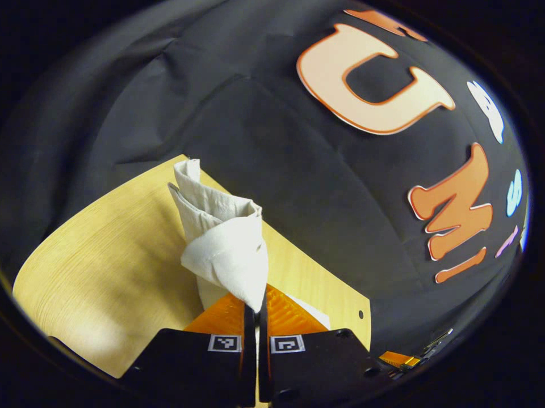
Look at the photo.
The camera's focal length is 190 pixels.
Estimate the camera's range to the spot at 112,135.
roughly 294 millimeters
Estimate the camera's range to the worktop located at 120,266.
roughly 210 millimeters
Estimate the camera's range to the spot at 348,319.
roughly 530 millimeters
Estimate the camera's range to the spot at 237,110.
roughly 382 millimeters
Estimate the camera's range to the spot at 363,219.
roughly 456 millimeters
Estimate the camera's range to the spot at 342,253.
roughly 568 millimeters
